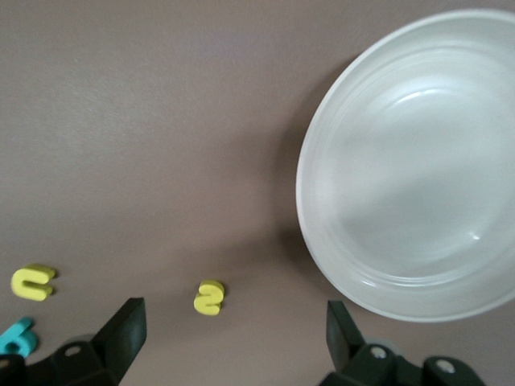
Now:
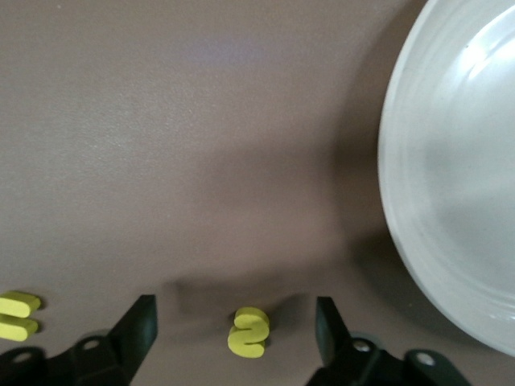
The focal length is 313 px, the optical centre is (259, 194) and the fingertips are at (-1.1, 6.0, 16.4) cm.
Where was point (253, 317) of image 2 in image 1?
[212, 287]
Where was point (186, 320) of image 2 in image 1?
[164, 286]
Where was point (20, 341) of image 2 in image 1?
[39, 301]
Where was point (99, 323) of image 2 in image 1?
[99, 289]
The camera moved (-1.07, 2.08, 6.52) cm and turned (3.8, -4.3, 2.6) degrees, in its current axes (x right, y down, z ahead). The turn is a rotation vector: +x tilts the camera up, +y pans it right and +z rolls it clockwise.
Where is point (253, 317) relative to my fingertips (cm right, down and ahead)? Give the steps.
In image 1: (212, 287)
Lens distortion: small
With the camera's turn undone = (212, 287) rotated by (-3.8, 4.3, -2.6) degrees = (240, 311)
Shift in x = 240 - 253 = -13 px
Pixels from centre = 240 - 259 = -19 px
Depth = (focal length · move right - pixels from centre · move ahead) / shift = (313 · (-1.07) - (-19) · 6.52) / (-13) = (-334.91 - (-123.88)) / (-13) = -211.03 / (-13) = 16.2 cm
Right of the camera = (x - centre x) · depth / focal length = (253 - 259) · 16.2 / 313 = -0.3 cm
Down from the camera = (y - centre y) · depth / focal length = (317 - 194) · 16.2 / 313 = 6.4 cm
Offset = (right, down, depth) - fingertips = (-0.3, 6.4, 16.2) - (-1.1, 6.0, 16.4) = (0.8, 0.4, -0.2) cm
Between the fingers? yes
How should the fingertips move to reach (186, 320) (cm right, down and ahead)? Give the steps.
In image 1: (164, 286)
Lens distortion: small
With the camera's turn undone = (164, 286) rotated by (-3.8, 4.3, -2.6) degrees = (192, 311)
Shift in y = 311 - 320 = -9 px, too small to triangulate
Depth by eye ≈ 16.8 cm
Right of the camera = (x - centre x) · depth / focal length = (186 - 259) · 16.8 / 313 = -3.9 cm
Down from the camera = (y - centre y) · depth / focal length = (320 - 194) · 16.8 / 313 = 6.8 cm
Offset = (right, down, depth) - fingertips = (-3.9, 6.8, 16.8) - (-1.1, 6.0, 16.4) = (-2.8, 0.8, 0.4) cm
Between the fingers? maybe
